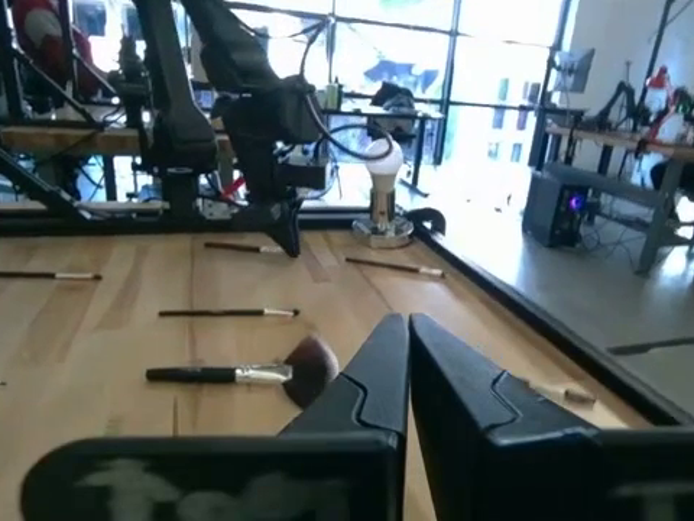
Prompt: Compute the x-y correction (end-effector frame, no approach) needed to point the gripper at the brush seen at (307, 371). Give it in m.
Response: 0.062 m left; 0.165 m down

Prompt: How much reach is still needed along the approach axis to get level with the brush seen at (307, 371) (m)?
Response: approx. 0.229 m

